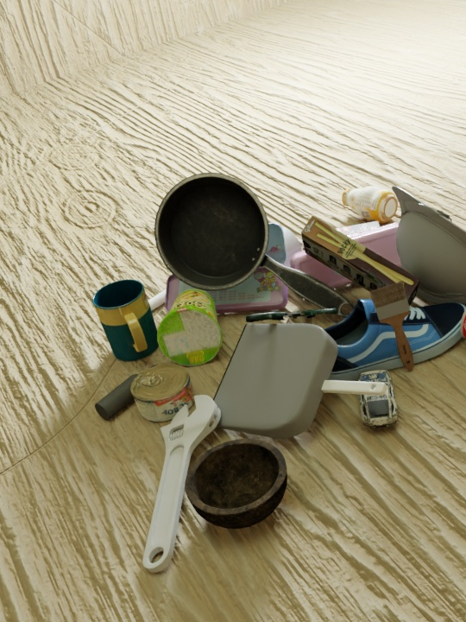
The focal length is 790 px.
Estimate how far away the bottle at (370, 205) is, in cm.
149.5
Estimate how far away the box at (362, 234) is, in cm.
133.6
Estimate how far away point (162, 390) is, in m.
1.119
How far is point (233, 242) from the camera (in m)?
1.234
